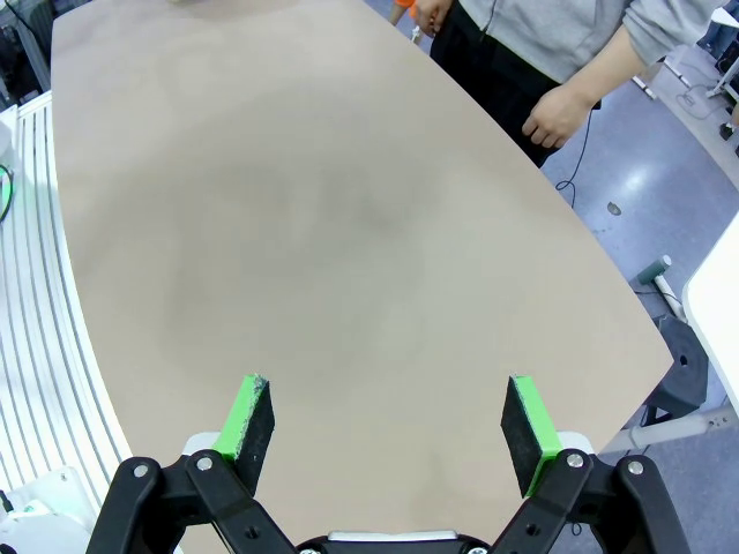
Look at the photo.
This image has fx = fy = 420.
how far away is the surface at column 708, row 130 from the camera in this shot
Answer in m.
The camera is 2.37 metres from the surface at column 708, row 130.
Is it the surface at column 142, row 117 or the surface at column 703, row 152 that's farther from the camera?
The surface at column 703, row 152 is deeper.
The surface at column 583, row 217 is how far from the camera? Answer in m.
That's 1.75 metres.
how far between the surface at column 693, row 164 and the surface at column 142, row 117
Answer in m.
Around 3.10 metres.
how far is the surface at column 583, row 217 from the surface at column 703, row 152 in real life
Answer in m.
I'd say 1.73 metres.
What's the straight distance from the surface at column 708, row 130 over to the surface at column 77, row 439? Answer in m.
~3.95 metres
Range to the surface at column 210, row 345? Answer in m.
It's about 0.38 metres away.
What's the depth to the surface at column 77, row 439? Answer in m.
The camera is 0.44 metres from the surface at column 77, row 439.
